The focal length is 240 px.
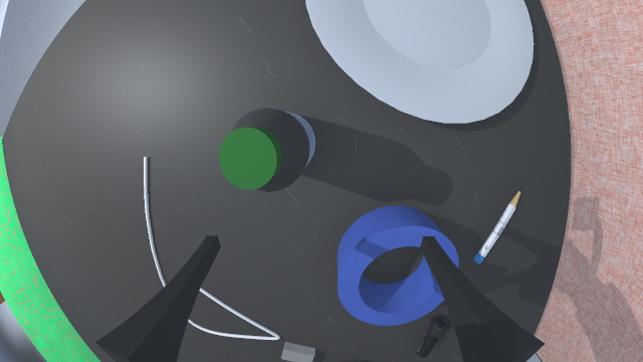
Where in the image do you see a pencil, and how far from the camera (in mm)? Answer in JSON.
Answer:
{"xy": [497, 229], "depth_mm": 215}

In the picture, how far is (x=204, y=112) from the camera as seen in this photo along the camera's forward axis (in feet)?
0.690

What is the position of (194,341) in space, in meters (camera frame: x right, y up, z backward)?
(-0.211, -0.267, -0.297)

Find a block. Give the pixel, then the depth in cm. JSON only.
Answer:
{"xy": [297, 353], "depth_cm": 26.5}

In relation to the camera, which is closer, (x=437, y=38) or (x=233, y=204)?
(x=437, y=38)

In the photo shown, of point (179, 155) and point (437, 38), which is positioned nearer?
point (437, 38)

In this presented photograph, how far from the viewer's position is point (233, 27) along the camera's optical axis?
189mm

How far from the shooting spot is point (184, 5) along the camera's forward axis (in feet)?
0.597

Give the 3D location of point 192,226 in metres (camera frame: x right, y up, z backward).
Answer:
(-0.146, -0.052, -0.241)

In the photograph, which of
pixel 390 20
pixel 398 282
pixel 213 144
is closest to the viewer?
pixel 390 20

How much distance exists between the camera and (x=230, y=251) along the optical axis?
0.245 metres

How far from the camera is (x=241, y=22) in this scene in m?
0.188

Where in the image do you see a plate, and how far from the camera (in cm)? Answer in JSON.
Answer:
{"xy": [431, 52], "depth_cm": 18.2}

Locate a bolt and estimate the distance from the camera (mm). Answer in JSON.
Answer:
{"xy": [434, 334], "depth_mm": 231}

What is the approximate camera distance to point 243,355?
29.4 centimetres

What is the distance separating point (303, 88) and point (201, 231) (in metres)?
0.187

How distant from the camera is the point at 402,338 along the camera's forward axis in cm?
26.7

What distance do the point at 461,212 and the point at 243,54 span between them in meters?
0.269

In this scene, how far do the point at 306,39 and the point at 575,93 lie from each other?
56.3cm

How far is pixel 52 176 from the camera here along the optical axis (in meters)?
0.246

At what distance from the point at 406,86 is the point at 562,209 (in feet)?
0.956

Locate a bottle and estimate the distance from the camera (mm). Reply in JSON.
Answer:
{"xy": [263, 152], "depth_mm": 108}
